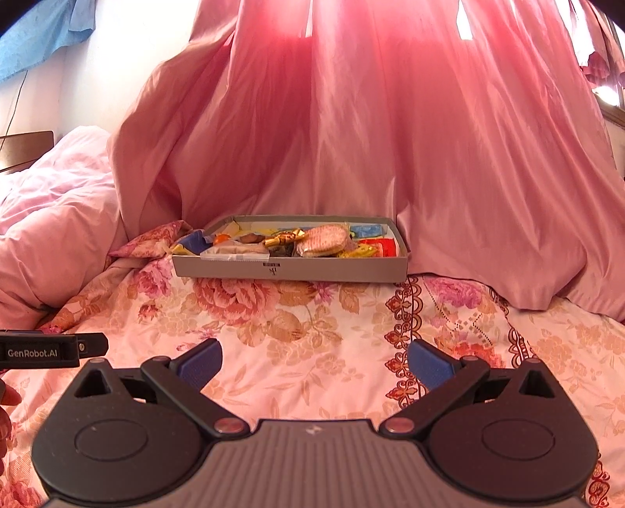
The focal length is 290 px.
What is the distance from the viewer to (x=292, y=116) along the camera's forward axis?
630mm

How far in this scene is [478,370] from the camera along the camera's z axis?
0.078 meters

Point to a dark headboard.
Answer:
[27, 148]

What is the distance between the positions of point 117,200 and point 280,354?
0.438m

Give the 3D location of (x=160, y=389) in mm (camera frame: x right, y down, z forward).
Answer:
(-43, 32, 67)

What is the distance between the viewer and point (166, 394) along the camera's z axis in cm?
6.5

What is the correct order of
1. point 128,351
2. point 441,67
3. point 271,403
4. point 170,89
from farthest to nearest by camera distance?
point 441,67 > point 170,89 > point 128,351 > point 271,403

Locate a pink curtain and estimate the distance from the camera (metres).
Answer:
(351,129), 0.506 metres

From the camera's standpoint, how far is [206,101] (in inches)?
19.63

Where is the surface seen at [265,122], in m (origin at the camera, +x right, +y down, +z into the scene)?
(-0.119, -0.355, 0.616)

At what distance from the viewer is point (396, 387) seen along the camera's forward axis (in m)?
0.284

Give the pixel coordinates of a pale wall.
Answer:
(97, 86)

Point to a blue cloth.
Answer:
(39,43)

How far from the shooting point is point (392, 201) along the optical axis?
0.543 m

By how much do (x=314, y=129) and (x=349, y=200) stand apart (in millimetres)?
165

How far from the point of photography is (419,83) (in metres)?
0.510

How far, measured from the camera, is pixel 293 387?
289mm

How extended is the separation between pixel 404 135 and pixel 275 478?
0.617 meters

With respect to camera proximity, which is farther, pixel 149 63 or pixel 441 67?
pixel 149 63

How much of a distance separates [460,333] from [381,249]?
15.9cm

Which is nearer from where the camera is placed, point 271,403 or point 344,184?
point 271,403
